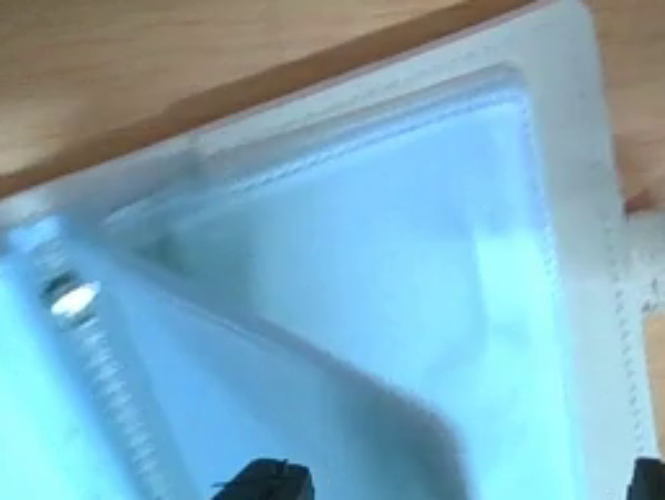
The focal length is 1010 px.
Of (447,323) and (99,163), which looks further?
(447,323)

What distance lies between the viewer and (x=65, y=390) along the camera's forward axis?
0.442ft

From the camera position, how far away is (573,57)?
0.143 meters

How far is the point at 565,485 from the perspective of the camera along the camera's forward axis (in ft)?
0.574

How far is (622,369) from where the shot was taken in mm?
170

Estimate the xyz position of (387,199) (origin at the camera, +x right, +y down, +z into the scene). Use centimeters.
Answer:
(0.8, -0.7, 14.1)

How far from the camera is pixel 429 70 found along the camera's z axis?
0.447 feet

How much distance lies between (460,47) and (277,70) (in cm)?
2.5

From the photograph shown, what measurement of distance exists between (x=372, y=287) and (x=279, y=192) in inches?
0.81

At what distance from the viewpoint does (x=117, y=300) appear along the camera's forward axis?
13.1cm

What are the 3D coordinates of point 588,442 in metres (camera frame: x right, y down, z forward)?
(0.044, 0.033, 0.173)

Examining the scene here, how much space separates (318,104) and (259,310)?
0.029 meters

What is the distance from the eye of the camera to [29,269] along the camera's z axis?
0.418 ft

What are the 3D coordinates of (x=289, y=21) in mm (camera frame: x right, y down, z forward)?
(-5, -29, 129)

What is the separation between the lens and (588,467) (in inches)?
6.92

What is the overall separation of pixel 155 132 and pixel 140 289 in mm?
20

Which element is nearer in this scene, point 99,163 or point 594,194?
point 99,163

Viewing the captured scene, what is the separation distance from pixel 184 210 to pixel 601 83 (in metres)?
0.064

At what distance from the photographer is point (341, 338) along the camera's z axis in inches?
5.78
